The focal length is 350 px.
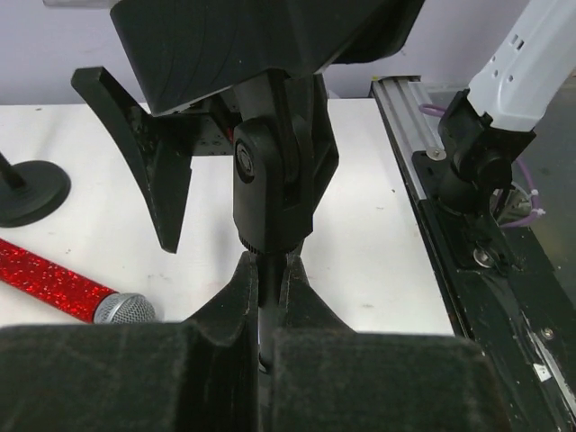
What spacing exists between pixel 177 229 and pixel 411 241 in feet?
0.97

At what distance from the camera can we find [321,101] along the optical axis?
7.50 inches

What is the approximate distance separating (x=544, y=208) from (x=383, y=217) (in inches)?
8.71

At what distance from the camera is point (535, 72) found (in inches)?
11.82

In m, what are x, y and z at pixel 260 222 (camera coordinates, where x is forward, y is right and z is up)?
(0.106, -0.009, -0.001)

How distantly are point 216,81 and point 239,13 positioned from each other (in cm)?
1.8

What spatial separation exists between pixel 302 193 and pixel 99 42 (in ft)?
2.04

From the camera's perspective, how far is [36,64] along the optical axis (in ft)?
1.91

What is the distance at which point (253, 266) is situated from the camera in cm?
12.7

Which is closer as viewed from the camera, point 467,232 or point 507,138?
point 507,138

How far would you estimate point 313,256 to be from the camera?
0.42 metres

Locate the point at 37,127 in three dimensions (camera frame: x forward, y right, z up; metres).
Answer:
(0.558, -0.405, 0.149)

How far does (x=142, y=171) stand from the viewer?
0.22 meters

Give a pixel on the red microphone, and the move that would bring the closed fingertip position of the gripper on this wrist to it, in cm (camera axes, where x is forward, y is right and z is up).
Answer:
(49, 283), offset (20.3, -23.7, -4.5)

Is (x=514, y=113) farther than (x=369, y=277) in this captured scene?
No

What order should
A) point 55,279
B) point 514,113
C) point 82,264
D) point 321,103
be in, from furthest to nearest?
point 82,264, point 55,279, point 514,113, point 321,103

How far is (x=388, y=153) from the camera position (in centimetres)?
53.4

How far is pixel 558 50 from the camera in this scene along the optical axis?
0.29 meters
